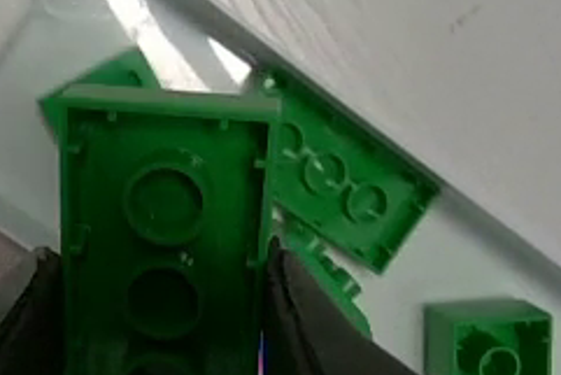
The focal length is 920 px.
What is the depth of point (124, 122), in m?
0.140
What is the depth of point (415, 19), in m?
0.279
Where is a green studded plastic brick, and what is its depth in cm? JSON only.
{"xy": [164, 166], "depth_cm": 13.7}
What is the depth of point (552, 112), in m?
0.289
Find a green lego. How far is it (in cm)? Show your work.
Position in the image: (345, 182)
Edge pixels: (292, 212), (356, 123)
Size in the image = sqrt((356 - 292)^2 + (212 - 123)^2) = 110 px
Real size: about 3.2 cm
Depth = focal length * real size / size in the image = 920 * 3.2 / 110 = 26.8 cm
